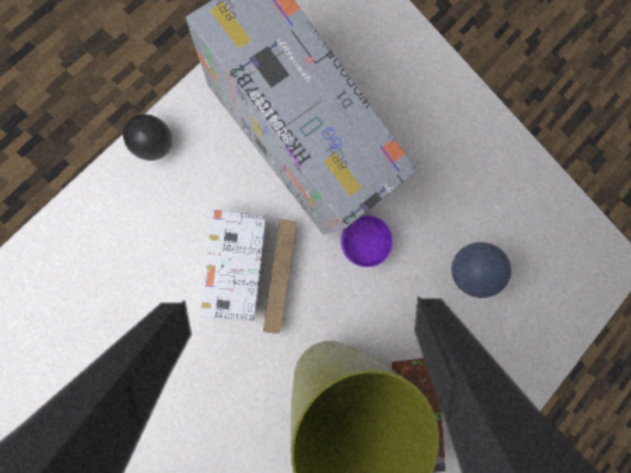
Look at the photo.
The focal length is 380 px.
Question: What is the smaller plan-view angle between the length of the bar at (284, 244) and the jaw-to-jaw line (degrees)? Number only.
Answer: 81

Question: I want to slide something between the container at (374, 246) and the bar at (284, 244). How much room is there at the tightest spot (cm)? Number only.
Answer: 4.6

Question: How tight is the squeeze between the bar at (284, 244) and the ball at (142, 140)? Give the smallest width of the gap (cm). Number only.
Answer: 11.5

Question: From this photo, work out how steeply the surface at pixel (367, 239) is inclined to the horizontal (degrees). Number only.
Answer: 0

